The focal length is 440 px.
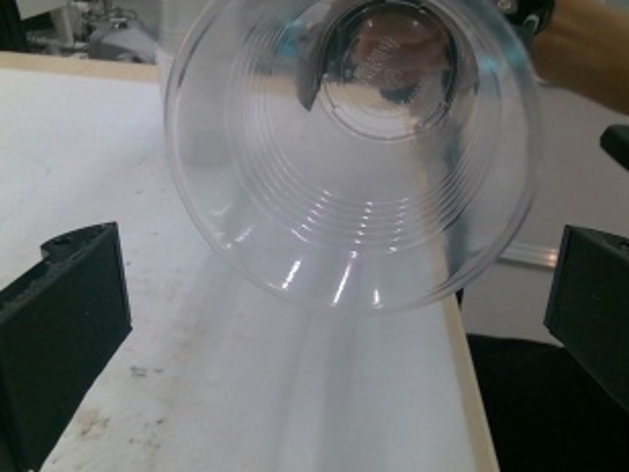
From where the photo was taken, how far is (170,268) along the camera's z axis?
281 millimetres

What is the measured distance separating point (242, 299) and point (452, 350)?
0.125m

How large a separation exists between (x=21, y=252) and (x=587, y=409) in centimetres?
43.4

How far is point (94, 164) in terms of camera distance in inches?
14.55

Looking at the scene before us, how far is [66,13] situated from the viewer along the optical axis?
7.383ft

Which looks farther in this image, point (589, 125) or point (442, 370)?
point (589, 125)

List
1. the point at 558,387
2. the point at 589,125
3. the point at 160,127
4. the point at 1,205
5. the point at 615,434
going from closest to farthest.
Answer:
the point at 1,205 → the point at 615,434 → the point at 558,387 → the point at 160,127 → the point at 589,125

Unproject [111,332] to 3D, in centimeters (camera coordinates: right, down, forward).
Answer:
(-4.0, 1.9, 8.6)

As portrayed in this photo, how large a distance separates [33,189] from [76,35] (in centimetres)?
250.3

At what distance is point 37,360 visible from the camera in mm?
64

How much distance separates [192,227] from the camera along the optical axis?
1.036 feet

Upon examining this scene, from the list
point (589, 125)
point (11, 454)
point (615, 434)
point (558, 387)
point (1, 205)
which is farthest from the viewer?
point (589, 125)

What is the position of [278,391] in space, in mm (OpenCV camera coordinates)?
(-18, 78, 221)

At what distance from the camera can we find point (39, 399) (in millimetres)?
64

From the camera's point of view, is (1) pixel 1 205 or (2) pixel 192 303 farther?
(1) pixel 1 205

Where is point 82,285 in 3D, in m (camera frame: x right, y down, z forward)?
(-0.041, 0.009, 0.076)

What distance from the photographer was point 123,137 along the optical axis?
0.410 metres

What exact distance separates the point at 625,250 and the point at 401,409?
0.162 meters

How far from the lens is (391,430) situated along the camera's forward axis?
0.212m

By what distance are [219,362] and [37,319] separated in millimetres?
175

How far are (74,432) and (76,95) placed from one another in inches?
15.99

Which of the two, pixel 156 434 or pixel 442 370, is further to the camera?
pixel 442 370

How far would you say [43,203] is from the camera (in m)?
0.321
